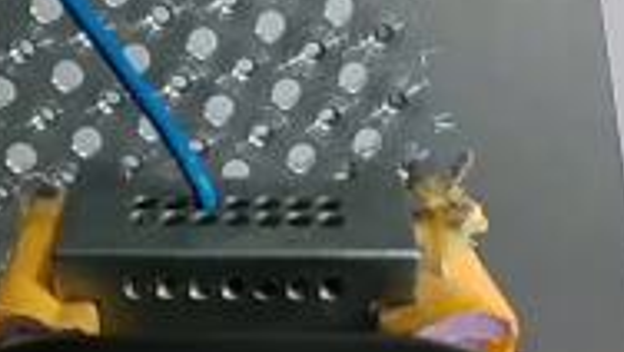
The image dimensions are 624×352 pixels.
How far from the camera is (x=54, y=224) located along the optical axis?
4.90 inches

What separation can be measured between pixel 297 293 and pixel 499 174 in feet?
0.636

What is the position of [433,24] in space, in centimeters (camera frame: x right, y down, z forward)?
(3.5, -4.3, 28.9)

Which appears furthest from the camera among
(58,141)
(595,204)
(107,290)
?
(595,204)

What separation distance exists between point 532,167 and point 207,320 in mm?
201

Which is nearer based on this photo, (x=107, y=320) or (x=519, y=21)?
(x=107, y=320)

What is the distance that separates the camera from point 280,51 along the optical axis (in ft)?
0.939

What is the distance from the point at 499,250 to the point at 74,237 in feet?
0.694

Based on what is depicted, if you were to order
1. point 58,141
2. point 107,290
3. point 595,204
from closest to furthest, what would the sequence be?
1. point 107,290
2. point 58,141
3. point 595,204

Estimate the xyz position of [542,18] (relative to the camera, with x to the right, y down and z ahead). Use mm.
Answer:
(66, -45, 292)

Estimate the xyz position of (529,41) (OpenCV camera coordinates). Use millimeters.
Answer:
(62, -39, 293)

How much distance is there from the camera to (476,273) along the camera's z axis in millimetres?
124

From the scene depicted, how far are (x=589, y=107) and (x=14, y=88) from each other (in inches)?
6.62

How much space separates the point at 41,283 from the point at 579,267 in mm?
228

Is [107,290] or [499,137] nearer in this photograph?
[107,290]

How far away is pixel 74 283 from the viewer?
11.8 cm

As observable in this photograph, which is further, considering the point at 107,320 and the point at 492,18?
the point at 492,18

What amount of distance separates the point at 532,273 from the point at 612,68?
2.62 inches

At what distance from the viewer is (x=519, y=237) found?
1.017ft

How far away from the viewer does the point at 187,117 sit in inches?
11.38

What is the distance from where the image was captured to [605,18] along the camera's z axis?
303 mm

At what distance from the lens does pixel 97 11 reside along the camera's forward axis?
0.912 feet

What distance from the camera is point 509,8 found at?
29.0 cm
